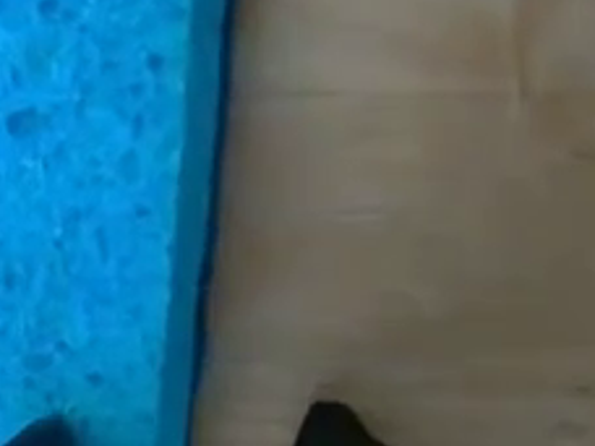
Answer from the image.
Point (317,249) appears at a camera distance of 0.096 m.
Point (317,157) appears at a camera distance of 0.094 m.
Point (520,165) appears at a camera distance of 0.090 m.
Point (217,327) appears at a camera distance of 0.101 m.
Point (45,183) appears at a camera distance of 0.092 m.
Point (105,139) appears at a camera distance of 0.090 m.
Relative to the camera, point (173,19) sits at a depth of 0.086 m.
